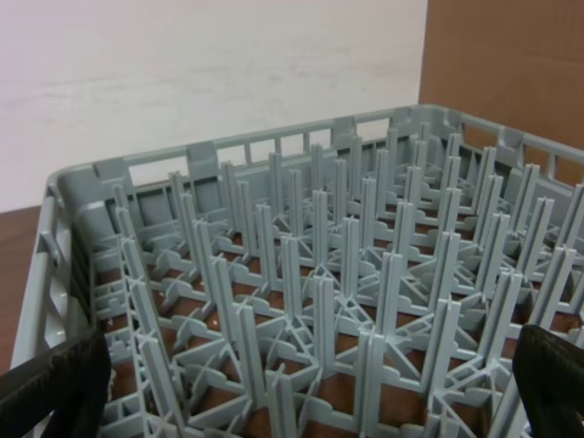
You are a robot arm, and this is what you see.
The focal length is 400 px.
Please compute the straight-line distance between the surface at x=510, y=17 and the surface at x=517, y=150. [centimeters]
19.7 centimeters

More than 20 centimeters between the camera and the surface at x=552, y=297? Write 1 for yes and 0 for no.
1

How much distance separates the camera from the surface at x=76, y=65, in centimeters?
49.6 centimeters

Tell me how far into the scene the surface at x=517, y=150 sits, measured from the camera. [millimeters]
427 millimeters

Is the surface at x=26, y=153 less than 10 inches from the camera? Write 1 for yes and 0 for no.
0

